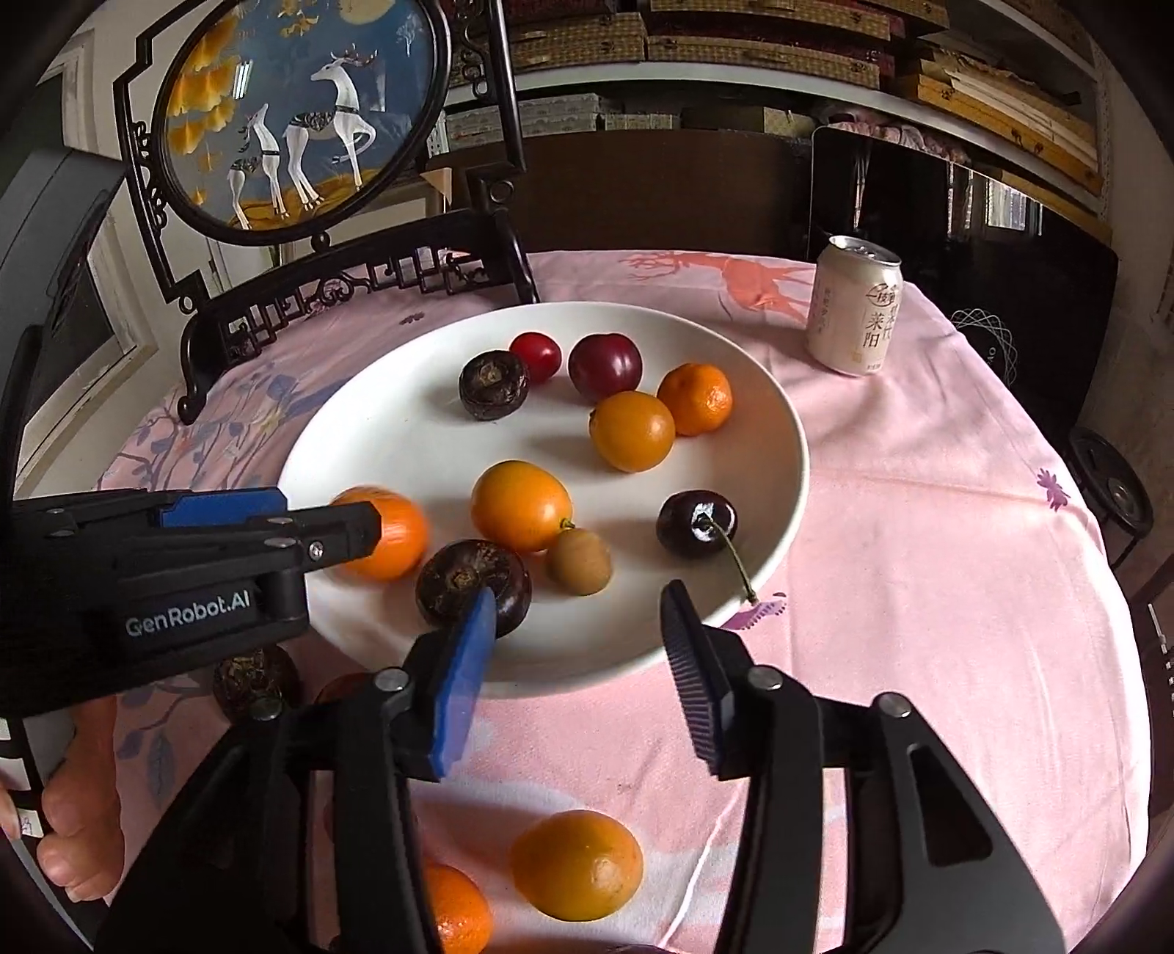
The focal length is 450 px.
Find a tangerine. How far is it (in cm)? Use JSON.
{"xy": [698, 395], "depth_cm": 20.9}
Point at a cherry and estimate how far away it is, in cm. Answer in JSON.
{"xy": [540, 352], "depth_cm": 25.7}
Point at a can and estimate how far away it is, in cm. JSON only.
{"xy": [858, 276], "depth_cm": 22.7}
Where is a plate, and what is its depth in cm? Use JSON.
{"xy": [397, 428], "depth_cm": 25.4}
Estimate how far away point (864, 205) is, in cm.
67.2
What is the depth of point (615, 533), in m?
0.191
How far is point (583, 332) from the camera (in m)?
0.286
